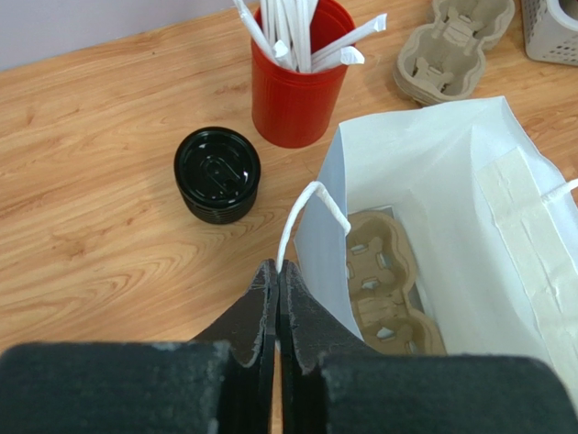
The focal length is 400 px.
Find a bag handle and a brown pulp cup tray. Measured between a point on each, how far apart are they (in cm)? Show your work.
Bag handle: pixel (548, 197), depth ≈ 24.4 cm
Brown pulp cup tray: pixel (439, 66), depth ≈ 54.2 cm
Offset across the image ≈ 20.6 cm
Depth offset = 54.2 - 24.4 = 29.8 cm
Distance = sqrt(offset across the image^2 + depth offset^2) = sqrt(20.6^2 + 29.8^2) = 36.2 cm
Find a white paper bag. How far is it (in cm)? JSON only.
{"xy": [444, 162], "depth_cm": 30.9}
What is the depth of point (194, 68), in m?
0.55
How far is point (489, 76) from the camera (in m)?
0.58
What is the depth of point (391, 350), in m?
0.42
